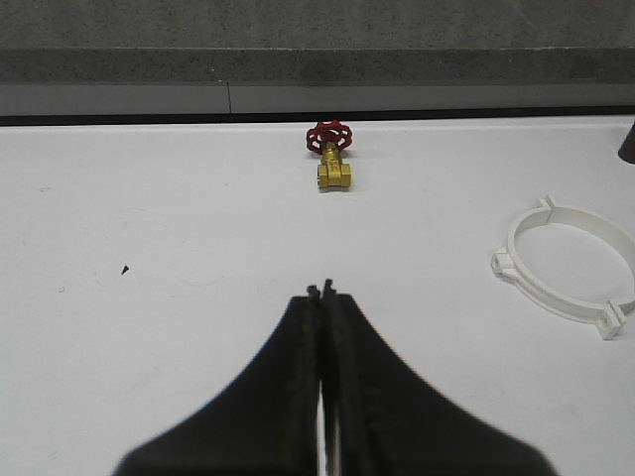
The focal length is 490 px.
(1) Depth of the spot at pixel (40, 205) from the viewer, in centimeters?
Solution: 48.7
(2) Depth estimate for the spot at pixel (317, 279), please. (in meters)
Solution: 0.432
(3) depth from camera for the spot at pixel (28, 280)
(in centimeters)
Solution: 42.0
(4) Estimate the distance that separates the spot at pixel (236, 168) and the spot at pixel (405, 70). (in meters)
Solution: 0.229
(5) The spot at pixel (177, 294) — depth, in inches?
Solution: 16.3
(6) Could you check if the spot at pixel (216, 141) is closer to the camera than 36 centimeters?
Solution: No.
